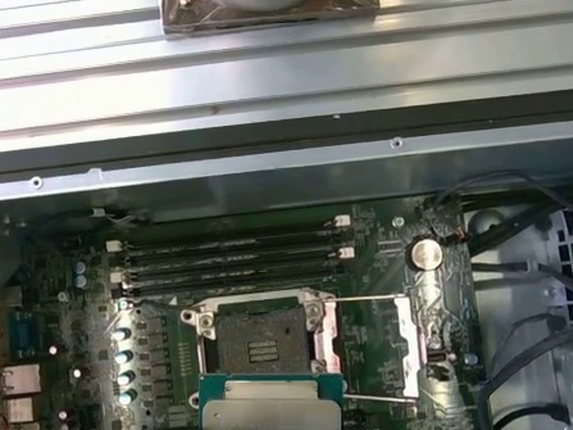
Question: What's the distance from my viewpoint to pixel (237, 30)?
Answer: 15.1 in

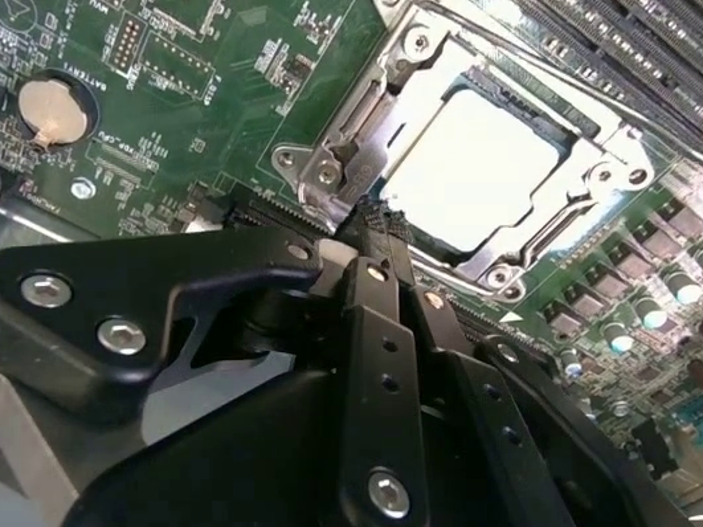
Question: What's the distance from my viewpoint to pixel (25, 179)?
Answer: 6.7 in

